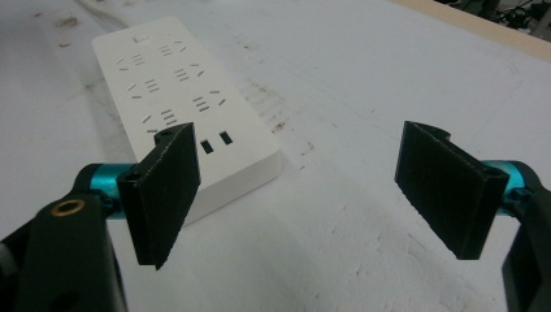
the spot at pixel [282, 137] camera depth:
23 cm
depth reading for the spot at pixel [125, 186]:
7 cm
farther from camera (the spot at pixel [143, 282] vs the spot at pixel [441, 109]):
the spot at pixel [441, 109]
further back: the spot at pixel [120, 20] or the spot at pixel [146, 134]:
the spot at pixel [120, 20]
